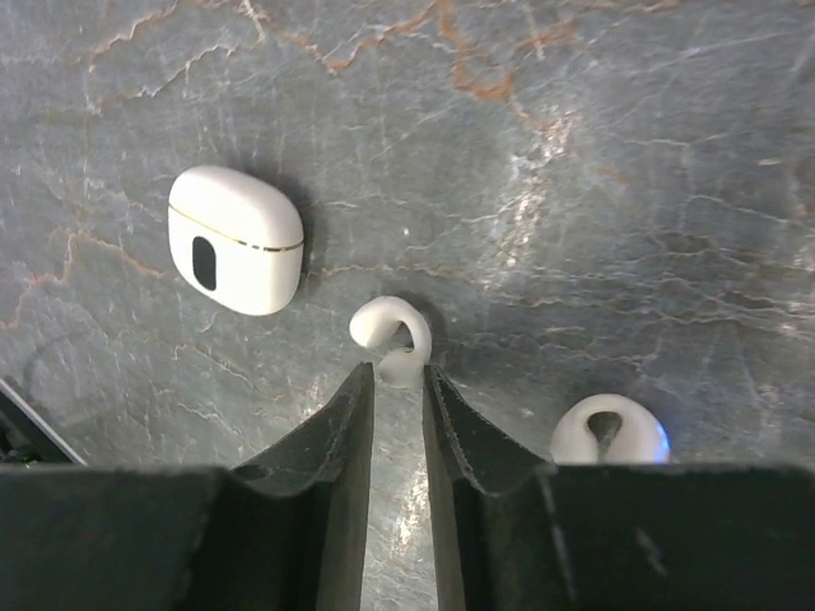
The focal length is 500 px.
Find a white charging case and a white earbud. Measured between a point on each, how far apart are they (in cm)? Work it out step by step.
White charging case: pixel (233, 228), depth ≈ 15.2 cm
White earbud: pixel (641, 439), depth ≈ 11.6 cm
Difference in the image plane ≈ 12.1 cm
Depth difference = 15.2 - 11.6 = 3.6 cm
Distance = sqrt(difference in the image plane^2 + depth difference^2) = sqrt(12.1^2 + 3.6^2) = 12.6 cm
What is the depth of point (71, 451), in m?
0.34
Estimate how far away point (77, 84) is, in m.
0.21
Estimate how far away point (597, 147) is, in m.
0.11
